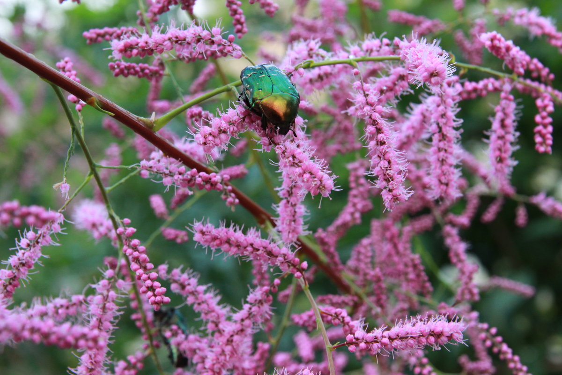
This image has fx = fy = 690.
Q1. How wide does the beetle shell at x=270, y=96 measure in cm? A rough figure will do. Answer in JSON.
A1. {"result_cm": 1}

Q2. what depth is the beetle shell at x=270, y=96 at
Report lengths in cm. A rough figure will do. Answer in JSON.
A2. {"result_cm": 15}

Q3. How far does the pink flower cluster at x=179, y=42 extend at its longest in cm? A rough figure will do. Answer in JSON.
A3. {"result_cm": 3}

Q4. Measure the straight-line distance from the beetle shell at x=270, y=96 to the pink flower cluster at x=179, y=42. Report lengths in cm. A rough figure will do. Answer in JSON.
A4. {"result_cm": 3}

